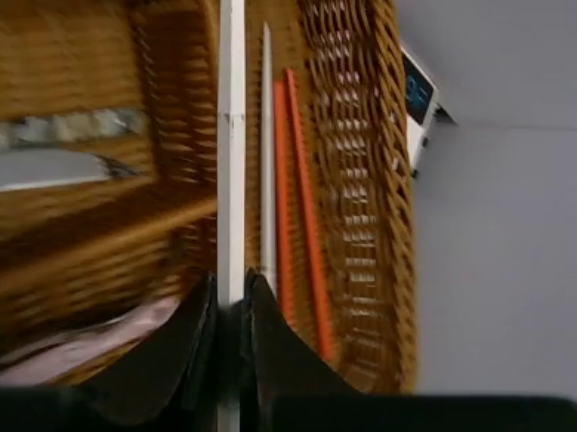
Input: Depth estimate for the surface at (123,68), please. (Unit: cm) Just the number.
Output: 26.1
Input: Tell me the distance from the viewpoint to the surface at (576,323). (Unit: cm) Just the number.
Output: 41.4
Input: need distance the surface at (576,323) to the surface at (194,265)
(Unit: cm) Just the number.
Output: 28.1
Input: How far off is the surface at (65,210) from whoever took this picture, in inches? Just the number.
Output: 9.8
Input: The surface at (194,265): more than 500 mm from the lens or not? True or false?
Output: False.
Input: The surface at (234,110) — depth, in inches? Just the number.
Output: 5.3
